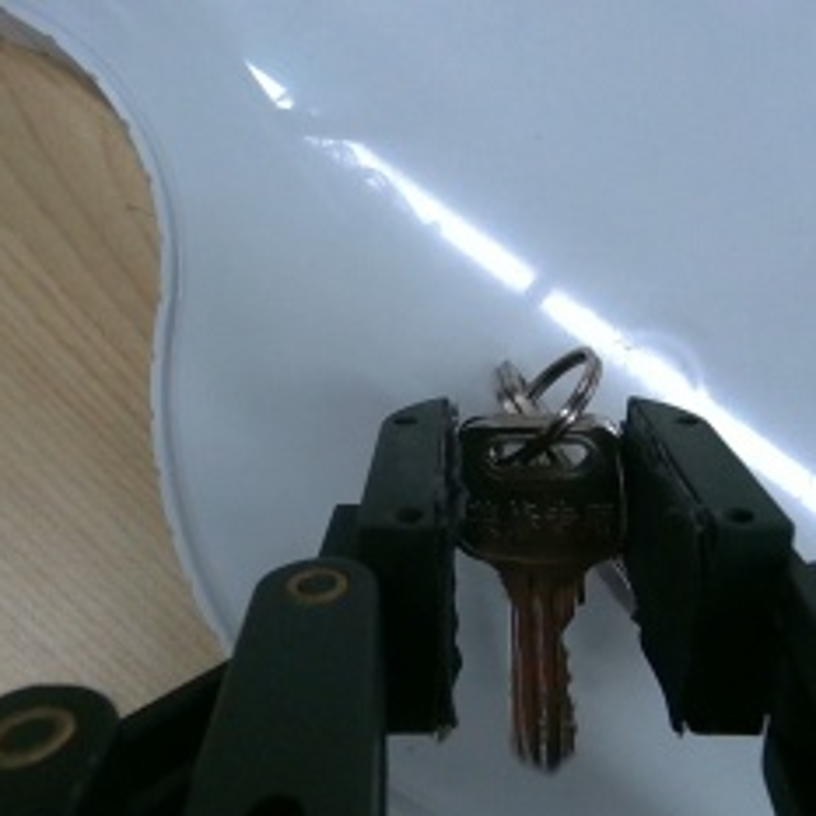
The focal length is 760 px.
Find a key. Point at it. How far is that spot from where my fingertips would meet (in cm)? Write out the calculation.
Where the fingertips would meet: pixel (534, 478), depth ≈ 11.2 cm
Key: pixel (544, 513), depth ≈ 9.4 cm
Forward = object depth - fingertip depth = 9.4 - 11.2 = -1.8 cm
Right of the fingertips ≈ 0.0 cm
Down from the fingertips ≈ 0.3 cm
Distance = √(forward² + right² + down²) = √((-1.8)² + 0.0² + 0.3²) = 1.8 cm
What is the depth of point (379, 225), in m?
0.132
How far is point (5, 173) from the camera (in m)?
0.146
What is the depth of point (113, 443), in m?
0.144
